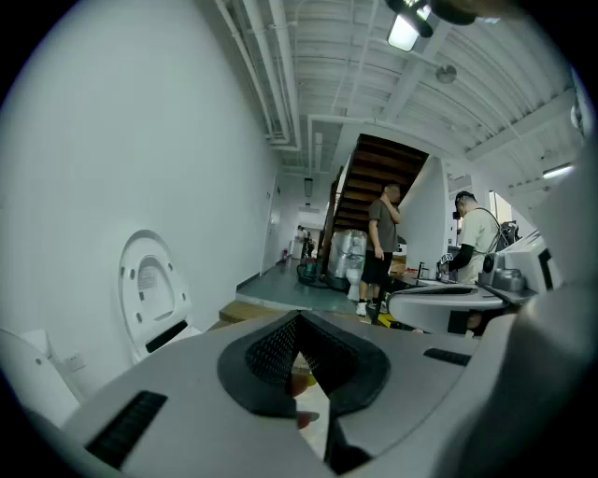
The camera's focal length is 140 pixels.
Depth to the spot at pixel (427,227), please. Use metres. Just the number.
1.8
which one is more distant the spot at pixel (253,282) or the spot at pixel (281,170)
spot at pixel (281,170)
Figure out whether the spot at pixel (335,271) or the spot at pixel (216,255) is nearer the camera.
spot at pixel (216,255)
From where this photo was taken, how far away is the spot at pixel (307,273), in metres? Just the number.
2.9
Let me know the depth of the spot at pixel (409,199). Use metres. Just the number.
2.3
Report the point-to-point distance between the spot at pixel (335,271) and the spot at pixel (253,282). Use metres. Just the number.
1.4
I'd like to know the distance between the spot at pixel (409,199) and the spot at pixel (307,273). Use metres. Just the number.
2.6
